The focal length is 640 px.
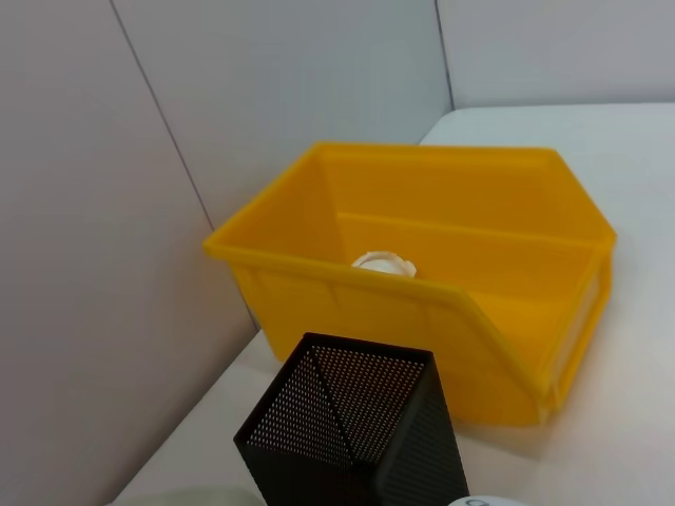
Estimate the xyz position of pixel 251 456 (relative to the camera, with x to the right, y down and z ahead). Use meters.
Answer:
(-0.035, 0.090, 0.287)

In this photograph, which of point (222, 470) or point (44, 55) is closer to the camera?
point (44, 55)

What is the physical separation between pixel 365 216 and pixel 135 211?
17.3 centimetres

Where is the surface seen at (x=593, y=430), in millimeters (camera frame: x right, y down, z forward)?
(151, 101, 372)

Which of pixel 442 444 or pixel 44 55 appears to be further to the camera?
pixel 44 55

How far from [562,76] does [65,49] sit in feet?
1.72

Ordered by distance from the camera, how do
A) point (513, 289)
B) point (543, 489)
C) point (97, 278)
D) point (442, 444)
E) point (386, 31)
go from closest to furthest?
point (442, 444) < point (543, 489) < point (97, 278) < point (513, 289) < point (386, 31)

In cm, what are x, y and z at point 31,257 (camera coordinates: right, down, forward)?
(-17.1, 0.1, 37.1)

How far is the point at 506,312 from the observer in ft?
1.52

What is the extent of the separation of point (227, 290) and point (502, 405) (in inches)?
9.22

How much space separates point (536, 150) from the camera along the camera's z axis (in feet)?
1.31

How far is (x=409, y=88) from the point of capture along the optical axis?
69.6 centimetres

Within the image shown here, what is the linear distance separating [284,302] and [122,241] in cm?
11.2

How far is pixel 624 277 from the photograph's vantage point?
1.529 feet

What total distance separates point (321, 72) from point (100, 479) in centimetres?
36.8

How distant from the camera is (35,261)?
373mm

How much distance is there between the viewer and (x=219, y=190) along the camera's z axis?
485 mm

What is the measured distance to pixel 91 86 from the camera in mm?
389

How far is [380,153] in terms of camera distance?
1.516ft

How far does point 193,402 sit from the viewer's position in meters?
0.49

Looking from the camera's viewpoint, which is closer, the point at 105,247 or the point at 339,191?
the point at 105,247

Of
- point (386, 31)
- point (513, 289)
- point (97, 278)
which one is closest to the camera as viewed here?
point (97, 278)

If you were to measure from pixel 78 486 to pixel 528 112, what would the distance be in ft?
1.88
